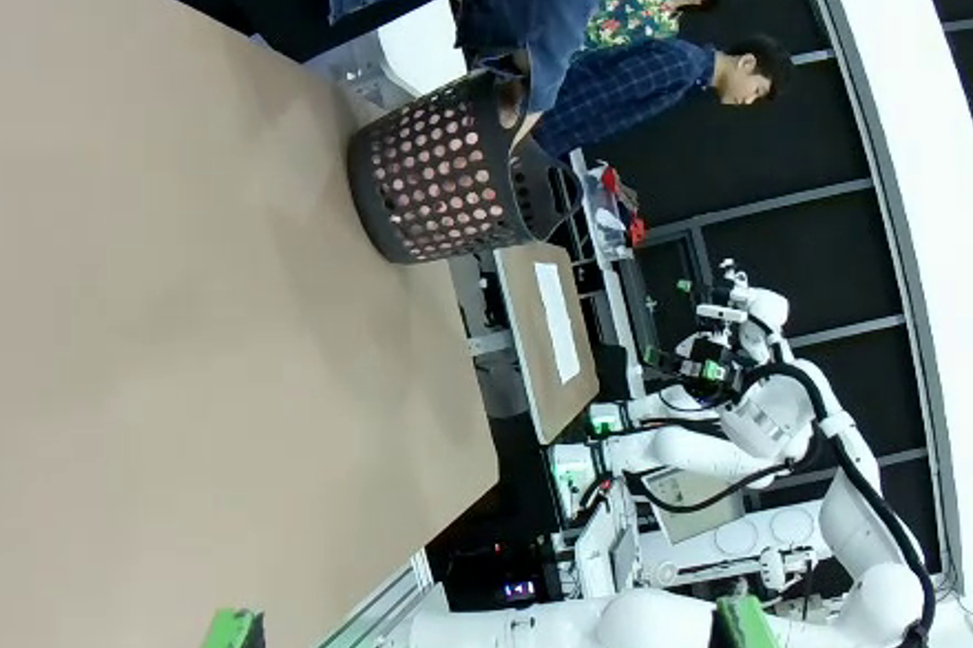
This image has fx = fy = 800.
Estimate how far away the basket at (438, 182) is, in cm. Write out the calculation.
True span ≈ 20.3 cm
Edge pixels: (418, 101), (488, 249)
Apparent span = sqrt((488 - 418)^2 + (249 - 101)^2) = 164 px
Depth = focal length * true span / apparent span = 800 * 20.3 / 164 = 99.0 cm
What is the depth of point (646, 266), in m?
4.946
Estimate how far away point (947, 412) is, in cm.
419.6
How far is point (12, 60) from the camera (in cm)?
43.2
